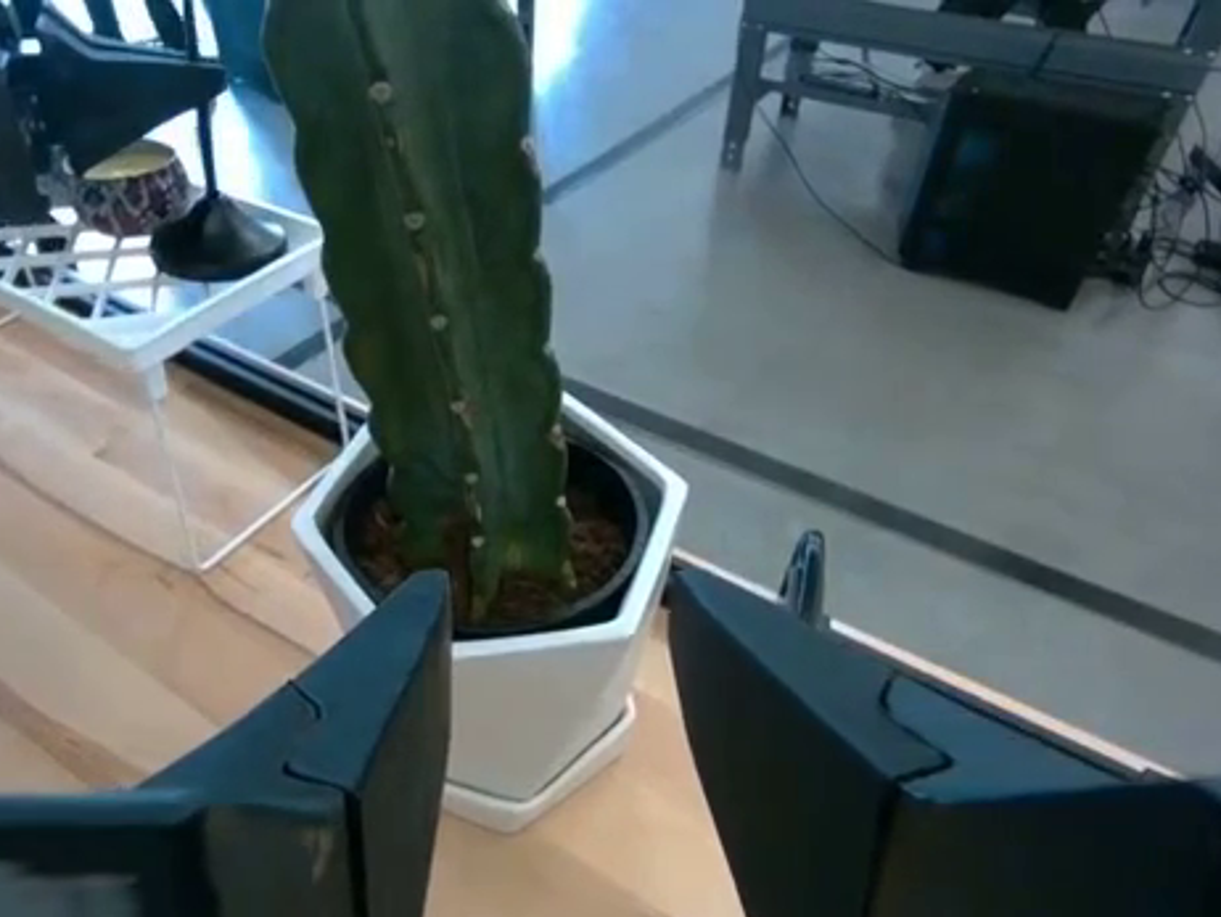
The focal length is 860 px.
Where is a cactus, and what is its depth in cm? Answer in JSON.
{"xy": [400, 70], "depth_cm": 20.0}
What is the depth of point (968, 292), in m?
2.339
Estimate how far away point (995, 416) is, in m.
1.943
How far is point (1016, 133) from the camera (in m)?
2.077
